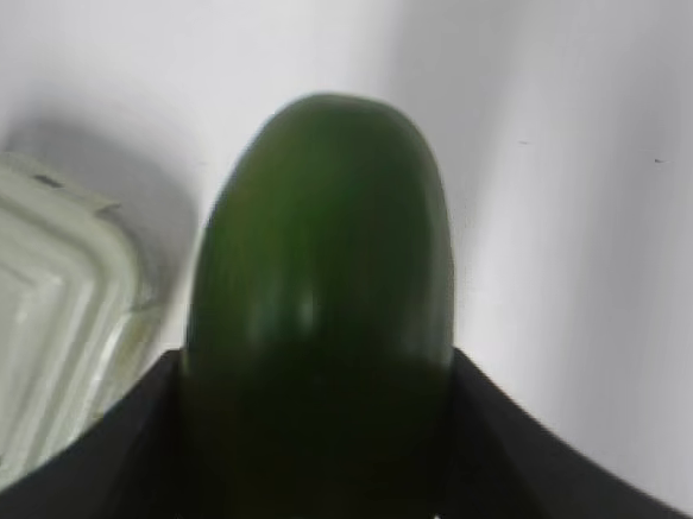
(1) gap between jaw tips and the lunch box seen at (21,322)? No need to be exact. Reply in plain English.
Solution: 16cm in a straight line.
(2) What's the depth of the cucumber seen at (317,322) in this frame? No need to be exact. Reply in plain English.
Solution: The camera is 9cm from the cucumber seen at (317,322).
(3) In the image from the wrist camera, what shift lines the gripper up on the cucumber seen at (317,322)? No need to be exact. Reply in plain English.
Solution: The offset is 0cm right and 3cm up.
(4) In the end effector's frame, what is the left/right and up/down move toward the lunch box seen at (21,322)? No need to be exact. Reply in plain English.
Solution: Aligning the claw with the lunch box seen at (21,322) in the gripper frame takes 11cm left and 5cm down.
